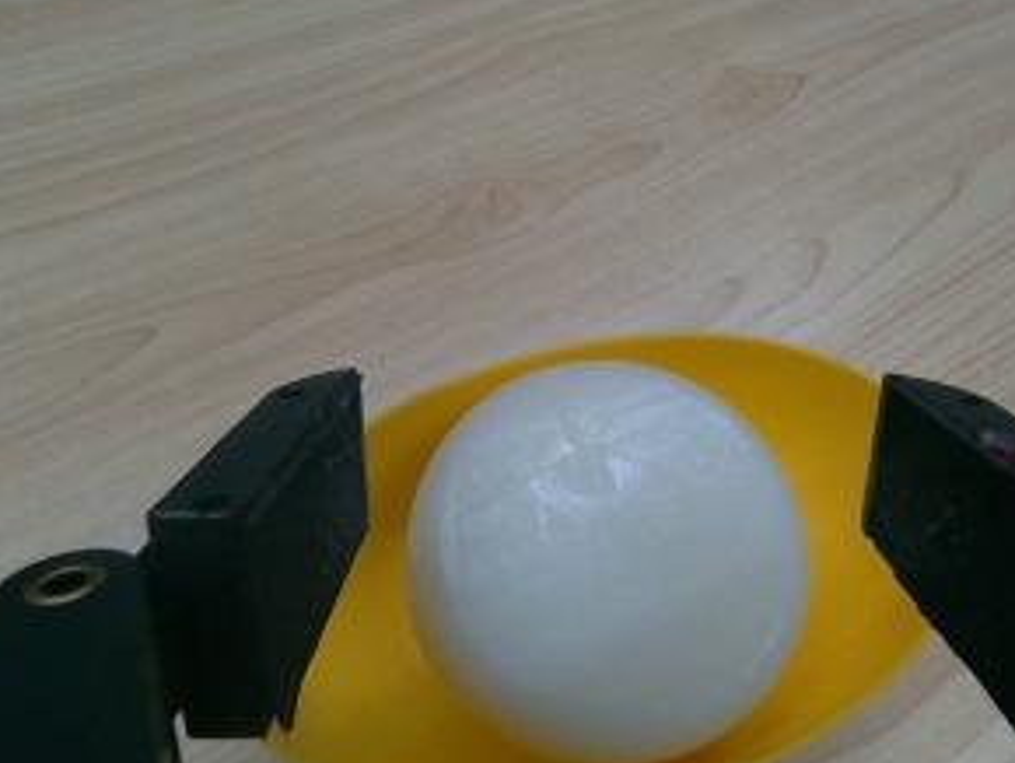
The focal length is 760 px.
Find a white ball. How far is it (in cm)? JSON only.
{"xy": [607, 533], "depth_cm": 11.4}
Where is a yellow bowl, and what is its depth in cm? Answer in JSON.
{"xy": [390, 736], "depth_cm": 12.4}
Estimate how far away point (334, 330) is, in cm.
20.5
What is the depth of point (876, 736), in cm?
16.3
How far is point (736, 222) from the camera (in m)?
0.234
